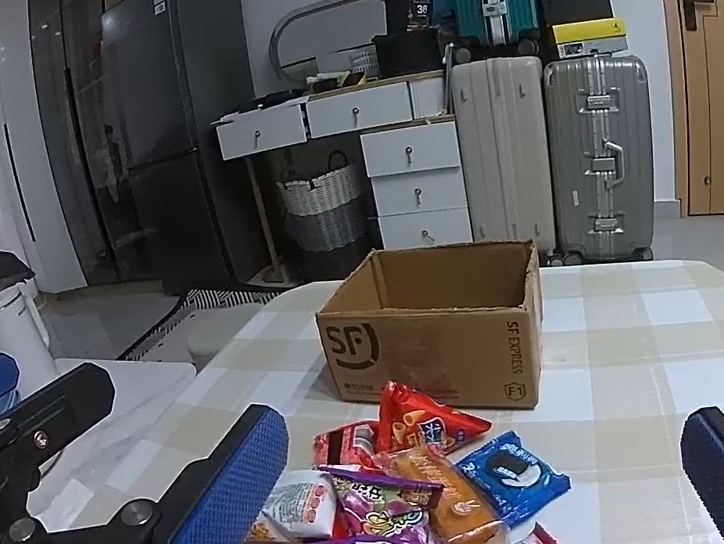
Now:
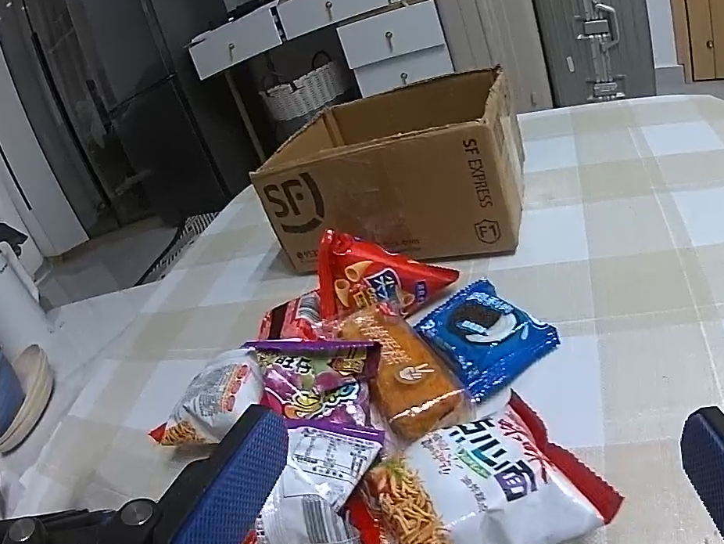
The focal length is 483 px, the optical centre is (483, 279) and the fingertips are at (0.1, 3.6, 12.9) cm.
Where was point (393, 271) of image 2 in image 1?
[441, 419]
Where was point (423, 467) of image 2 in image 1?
out of view
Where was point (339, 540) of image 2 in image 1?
out of view
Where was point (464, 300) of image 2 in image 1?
[498, 449]
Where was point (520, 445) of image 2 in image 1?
out of view
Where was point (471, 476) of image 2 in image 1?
out of view
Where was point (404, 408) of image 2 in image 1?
[458, 532]
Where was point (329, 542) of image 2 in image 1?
out of view
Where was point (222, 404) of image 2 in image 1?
[303, 515]
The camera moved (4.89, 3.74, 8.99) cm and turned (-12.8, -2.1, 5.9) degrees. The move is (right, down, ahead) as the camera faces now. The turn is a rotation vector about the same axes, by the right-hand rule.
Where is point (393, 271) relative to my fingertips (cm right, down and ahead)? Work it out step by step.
In image 1: (441, 419)
Lens distortion: small
Corrected for the turn = (441, 419) rotated by (12.8, 2.1, -5.9) degrees = (469, 310)
Shift in x = 469 - 393 = 76 px
Pixels from centre = 469 - 483 = -14 px
Depth = (focal length · move right - pixels from centre · move ahead) / shift = (483 · 4.89 - (-14) · 8.99) / 76 = (2361.87 - (-125.86)) / 76 = 2487.73 / 76 = 32.7 cm
Right of the camera = (x - centre x) · depth / focal length = (393 - 483) · 32.7 / 483 = -6.1 cm
Down from the camera = (y - centre y) · depth / focal length = (271 - 279) · 32.7 / 483 = -0.5 cm
Offset = (right, down, depth) - fingertips = (-6.1, -0.5, 32.7) - (0.1, 3.6, 12.9) = (-6.2, -4.1, 19.8) cm
Would closing now pinch that exact spot? no
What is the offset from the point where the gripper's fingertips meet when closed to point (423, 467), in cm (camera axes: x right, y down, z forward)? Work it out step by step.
In image 1: out of view, so can't triangulate
Estimated depth ≈ 19.7 cm
Right of the camera ≈ -2.6 cm
Down from the camera ≈ 8.2 cm
Offset = (right, down, depth) - fingertips = (-2.6, 8.2, 19.7) - (0.1, 3.6, 12.9) = (-2.7, 4.6, 6.8) cm
Would closing now pinch that exact spot? no
